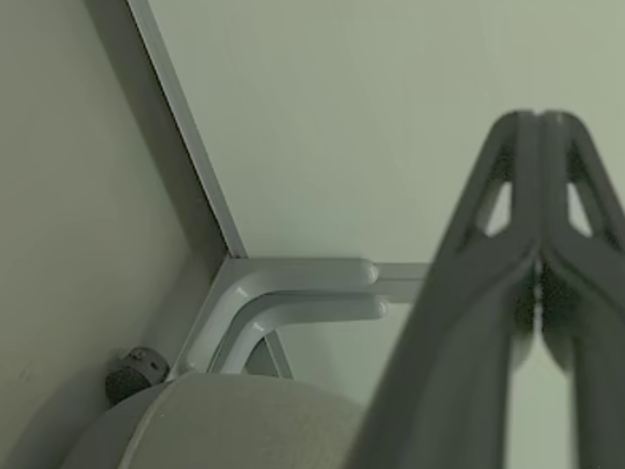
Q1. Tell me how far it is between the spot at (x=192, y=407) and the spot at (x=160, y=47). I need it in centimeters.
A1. Just about 34.2 centimeters.

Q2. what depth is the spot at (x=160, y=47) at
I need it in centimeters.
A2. Looks like 80.8 centimeters.

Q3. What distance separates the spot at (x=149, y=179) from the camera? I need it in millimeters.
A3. Close to 948 millimeters.

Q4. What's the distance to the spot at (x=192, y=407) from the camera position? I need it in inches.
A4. It's roughly 30.4 inches from the lens.

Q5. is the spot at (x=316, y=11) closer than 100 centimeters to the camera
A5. Yes

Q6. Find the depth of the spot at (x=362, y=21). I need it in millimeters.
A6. The depth is 722 millimeters.

